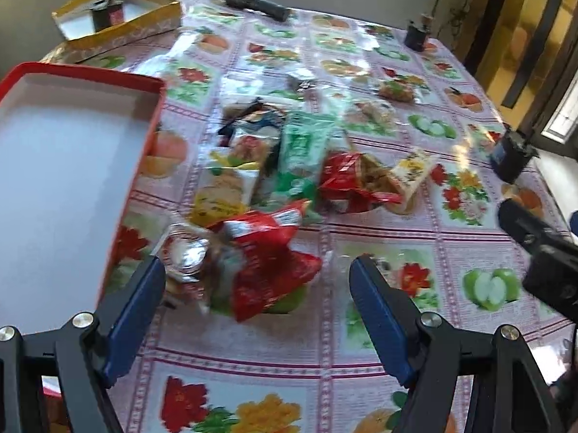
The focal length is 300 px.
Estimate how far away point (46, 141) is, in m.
0.239
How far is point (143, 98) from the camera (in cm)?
28.9
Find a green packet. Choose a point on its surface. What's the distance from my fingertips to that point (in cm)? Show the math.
Where the fingertips would meet: pixel (256, 257), depth ≈ 13.1 cm
Green packet: pixel (307, 133), depth ≈ 28.7 cm
Forward = object depth - fingertip depth = 28.7 - 13.1 = 15.6 cm
Right of the fingertips ≈ 4.9 cm
Down from the fingertips ≈ -8.0 cm
Distance = √(forward² + right² + down²) = √(15.6² + 4.9² + (-8.0)²) = 18.2 cm
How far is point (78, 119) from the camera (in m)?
0.263
